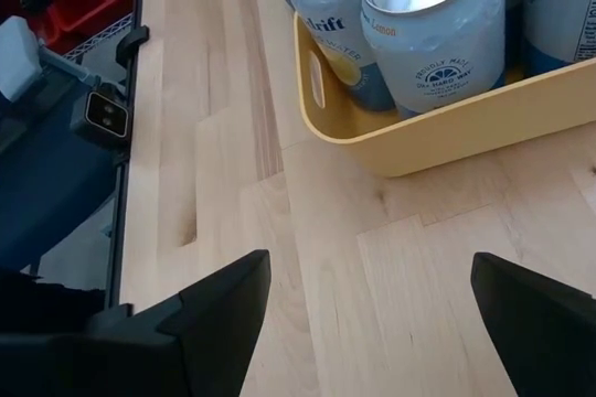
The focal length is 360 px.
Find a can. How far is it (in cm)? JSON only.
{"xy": [434, 38], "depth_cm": 14.9}
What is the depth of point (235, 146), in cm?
33.7
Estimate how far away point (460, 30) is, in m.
0.148
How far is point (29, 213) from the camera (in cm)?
103.8
